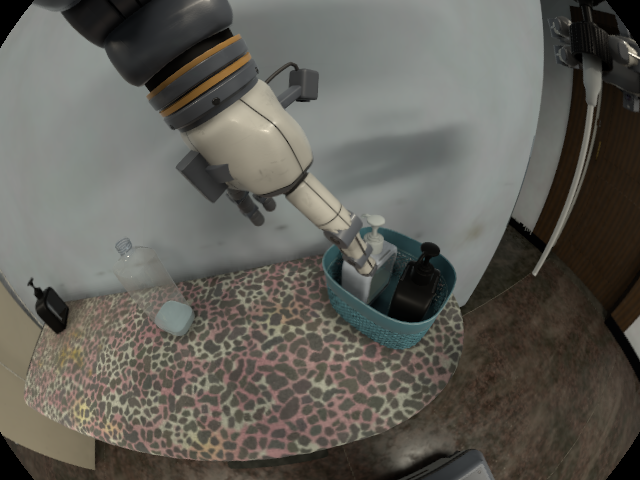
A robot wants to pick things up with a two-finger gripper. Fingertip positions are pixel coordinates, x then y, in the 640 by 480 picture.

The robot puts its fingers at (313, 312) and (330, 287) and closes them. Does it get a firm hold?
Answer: No

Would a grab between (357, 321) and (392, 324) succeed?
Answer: No

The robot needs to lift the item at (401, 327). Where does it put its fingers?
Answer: [[353, 330], [365, 298]]

